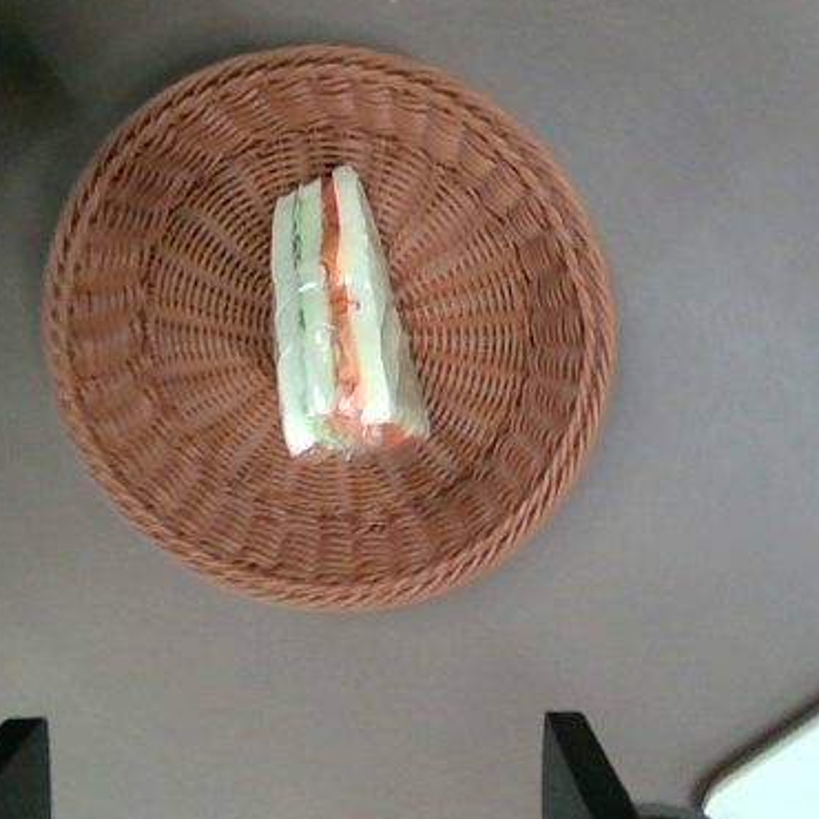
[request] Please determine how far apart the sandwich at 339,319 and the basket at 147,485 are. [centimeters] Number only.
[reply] 16.4
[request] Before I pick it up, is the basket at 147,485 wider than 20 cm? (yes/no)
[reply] Yes.
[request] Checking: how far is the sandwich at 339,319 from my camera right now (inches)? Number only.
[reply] 15.4
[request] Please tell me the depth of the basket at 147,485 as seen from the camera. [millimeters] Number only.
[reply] 473
